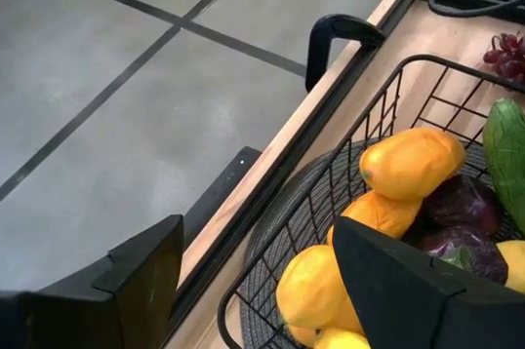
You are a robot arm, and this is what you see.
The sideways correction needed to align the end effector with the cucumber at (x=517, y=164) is 0.208 m right.
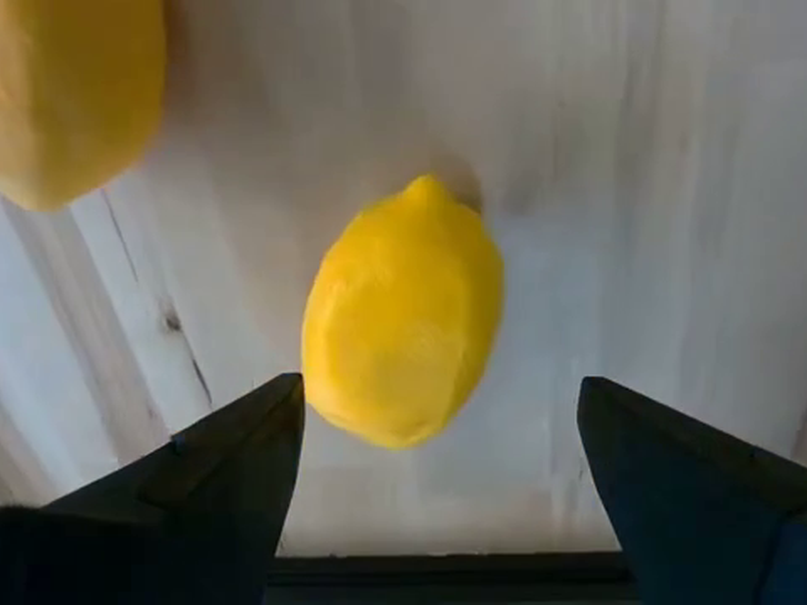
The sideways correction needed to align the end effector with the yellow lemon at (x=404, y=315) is 0.010 m left.
